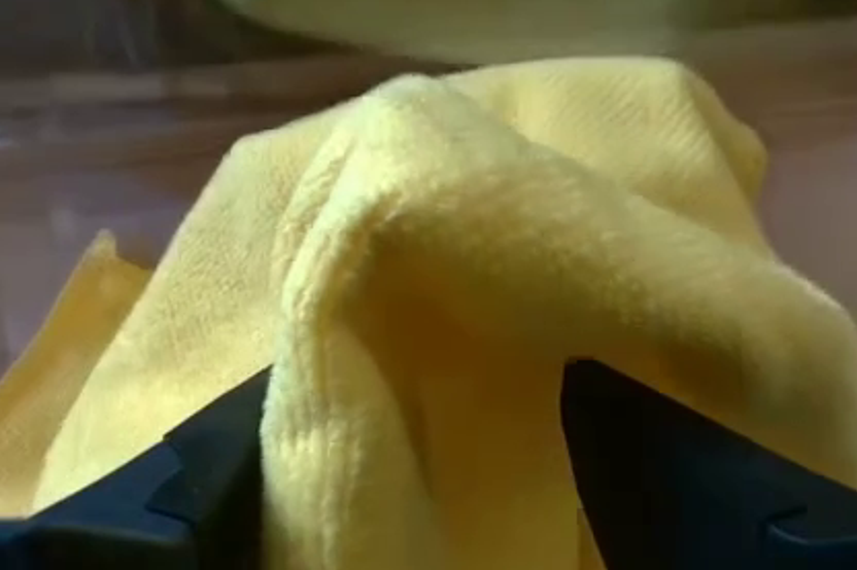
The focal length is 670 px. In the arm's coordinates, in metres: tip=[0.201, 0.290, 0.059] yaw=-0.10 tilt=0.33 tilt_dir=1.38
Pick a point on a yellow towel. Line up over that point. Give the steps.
Yellow towel: pixel (441, 311)
Going straight down, the gripper lands at: (445, 391)
Gap right in the image ≈ -0.001 m
Gap up in the image ≈ 0.015 m
Image right, in the arm's axes = (cos(yaw), sin(yaw)) = (cos(-0.10), sin(-0.10)) = (0.995, -0.100)
Image up, in the arm's axes = (-sin(yaw), cos(yaw)) = (0.100, 0.995)
Move = gap right × image right + gap up × image up = -0.001 × (0.995, -0.100) + 0.015 × (0.100, 0.995) = (0.001, 0.015) m
Goal = tip + move = (0.201, 0.290) + (0.001, 0.015) = (0.202, 0.305) m
Length of the move = √(0.001² + 0.015²) = 0.015 m
Lined up before moving (within 0.02 m)? 0.015 < 0.02, so yes
